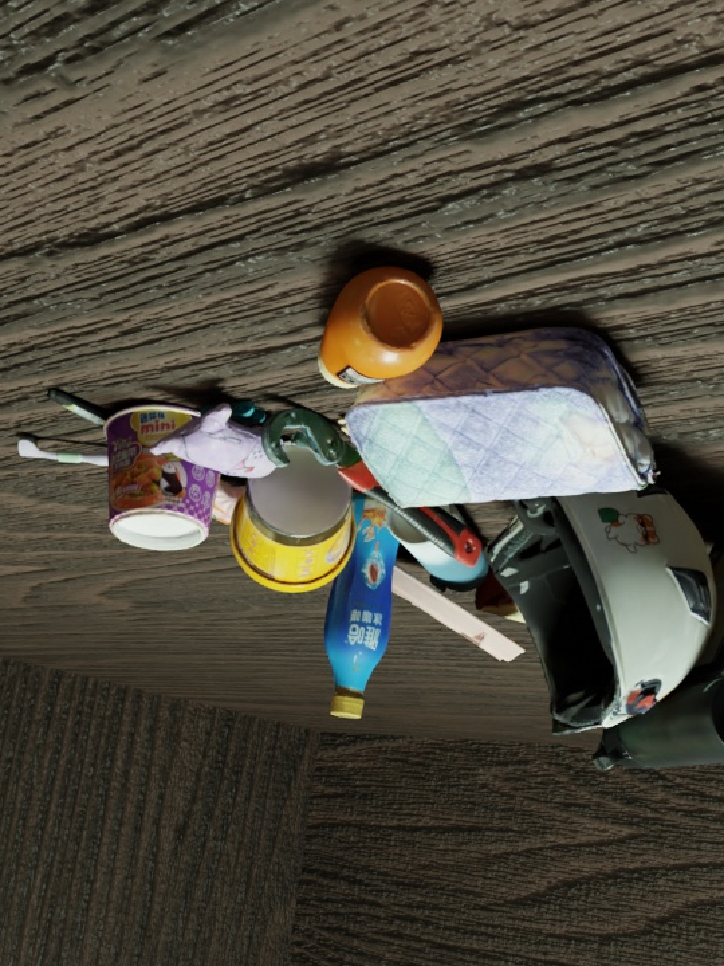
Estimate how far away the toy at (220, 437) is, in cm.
101.7
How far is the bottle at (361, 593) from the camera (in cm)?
120.5
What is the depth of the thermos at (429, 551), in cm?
124.3
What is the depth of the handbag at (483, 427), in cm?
85.5
